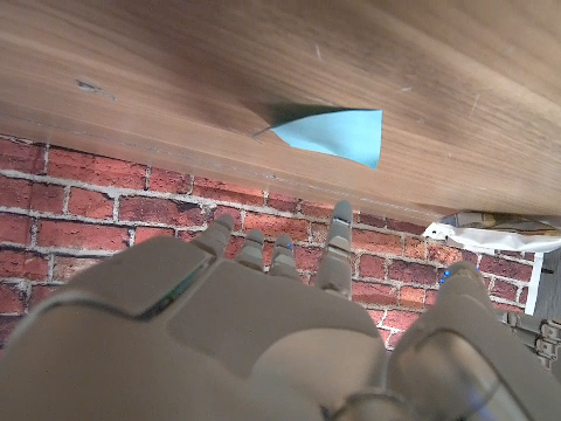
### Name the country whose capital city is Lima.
Lima is the capital of Peru.

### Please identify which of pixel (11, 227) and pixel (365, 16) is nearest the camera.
Pixel (365, 16), by the look of it.

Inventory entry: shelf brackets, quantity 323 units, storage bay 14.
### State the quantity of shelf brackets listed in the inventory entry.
The entry lists 323 units of shelf brackets.

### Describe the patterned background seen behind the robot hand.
It is a red brick pattern with pale mortar lines.

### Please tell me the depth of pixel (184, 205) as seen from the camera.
The camera is 69.4 centimeters from pixel (184, 205).

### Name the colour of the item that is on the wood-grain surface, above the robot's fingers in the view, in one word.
Blue.

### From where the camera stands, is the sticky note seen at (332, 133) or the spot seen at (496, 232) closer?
The sticky note is nearer the lens.

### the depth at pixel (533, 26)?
6.3 centimeters or so.

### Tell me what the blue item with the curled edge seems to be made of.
It seems to be made of paper.

